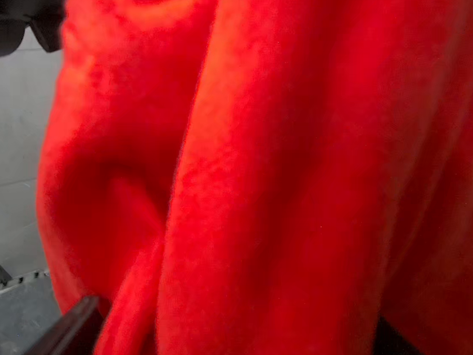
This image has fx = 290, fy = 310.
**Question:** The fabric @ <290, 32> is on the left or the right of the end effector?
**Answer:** right

